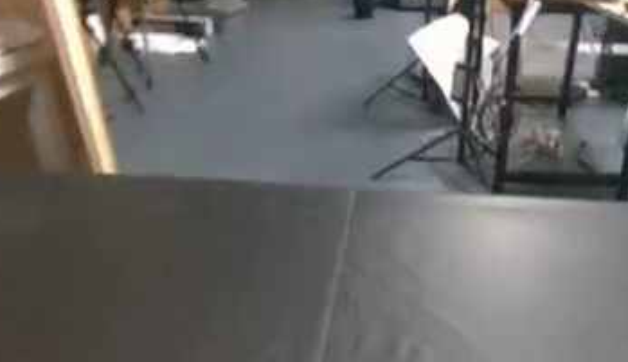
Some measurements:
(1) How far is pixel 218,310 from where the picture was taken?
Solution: 1.3 ft
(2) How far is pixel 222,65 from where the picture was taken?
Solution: 14.1 ft
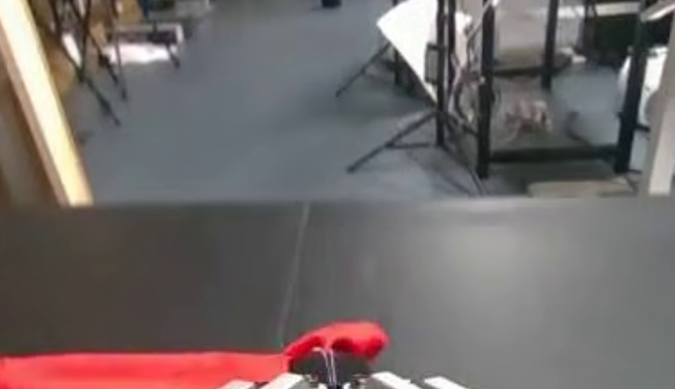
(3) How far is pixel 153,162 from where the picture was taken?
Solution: 9.0 ft
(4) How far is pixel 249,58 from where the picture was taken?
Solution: 14.0 ft
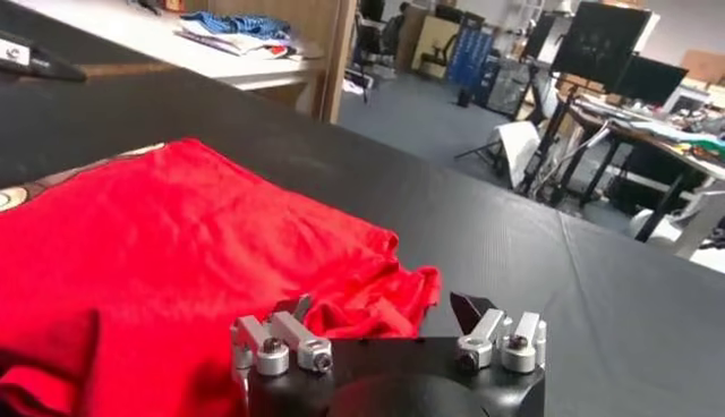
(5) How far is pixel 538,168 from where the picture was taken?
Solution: 6.7 ft
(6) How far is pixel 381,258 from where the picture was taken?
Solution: 0.8 ft
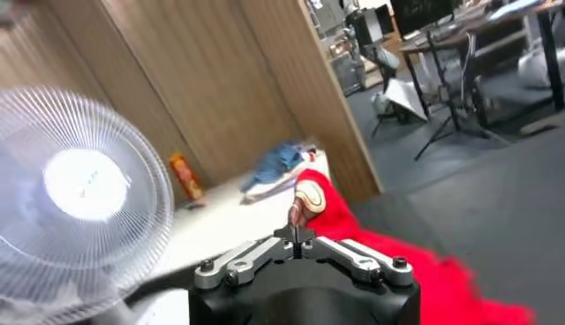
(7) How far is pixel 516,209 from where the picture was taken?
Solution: 1.3 ft
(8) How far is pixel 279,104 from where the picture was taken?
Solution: 4.5 ft
